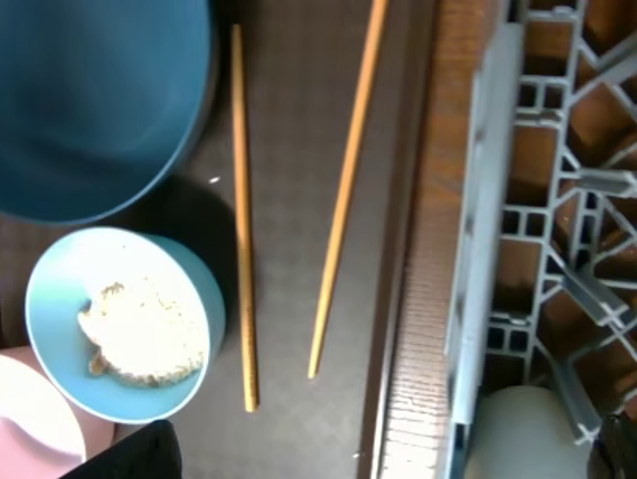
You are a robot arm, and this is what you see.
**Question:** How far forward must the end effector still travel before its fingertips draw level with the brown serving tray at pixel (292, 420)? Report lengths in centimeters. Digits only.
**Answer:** 19.5

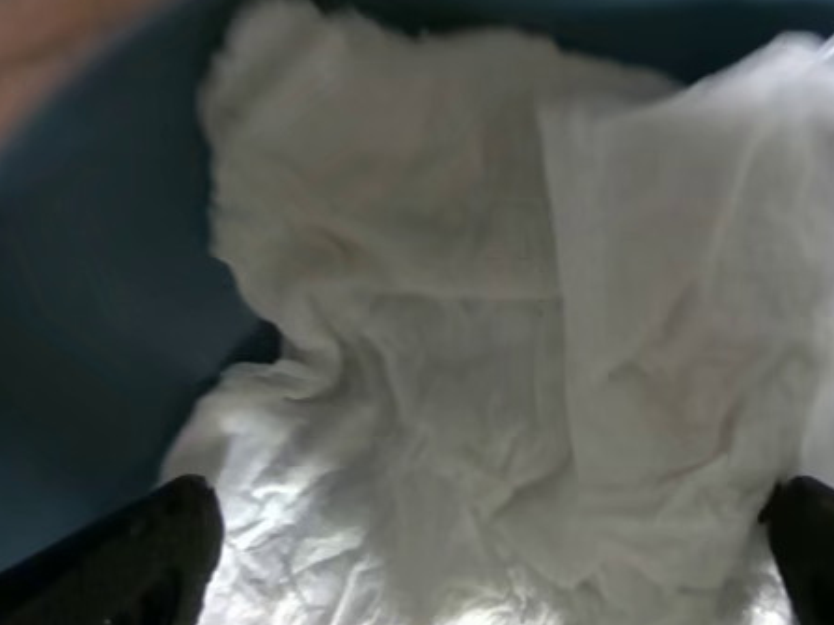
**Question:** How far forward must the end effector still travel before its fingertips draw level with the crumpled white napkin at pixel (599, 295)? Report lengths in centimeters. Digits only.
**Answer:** 1.7

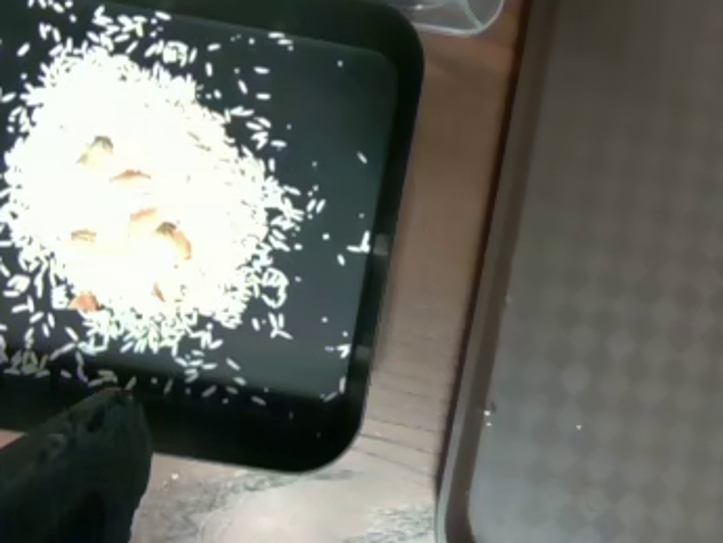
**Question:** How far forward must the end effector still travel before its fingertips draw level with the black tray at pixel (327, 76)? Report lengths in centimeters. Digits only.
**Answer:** 22.9

